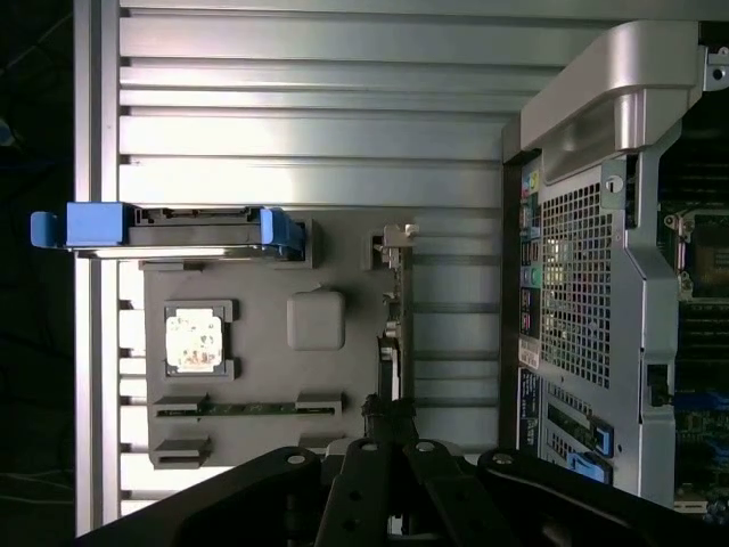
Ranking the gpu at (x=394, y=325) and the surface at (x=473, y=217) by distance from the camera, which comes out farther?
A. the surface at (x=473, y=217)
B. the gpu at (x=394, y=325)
A
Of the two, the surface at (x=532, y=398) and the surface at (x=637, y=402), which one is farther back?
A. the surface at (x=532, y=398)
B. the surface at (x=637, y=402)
A
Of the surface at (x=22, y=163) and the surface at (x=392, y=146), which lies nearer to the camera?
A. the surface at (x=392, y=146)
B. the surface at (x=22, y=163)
A
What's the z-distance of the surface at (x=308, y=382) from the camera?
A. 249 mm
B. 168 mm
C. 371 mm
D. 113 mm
C
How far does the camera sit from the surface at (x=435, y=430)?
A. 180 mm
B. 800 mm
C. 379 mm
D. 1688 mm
C
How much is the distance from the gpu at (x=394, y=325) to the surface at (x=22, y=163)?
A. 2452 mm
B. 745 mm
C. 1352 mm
C
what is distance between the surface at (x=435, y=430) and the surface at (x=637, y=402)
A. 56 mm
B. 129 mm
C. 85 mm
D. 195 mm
D
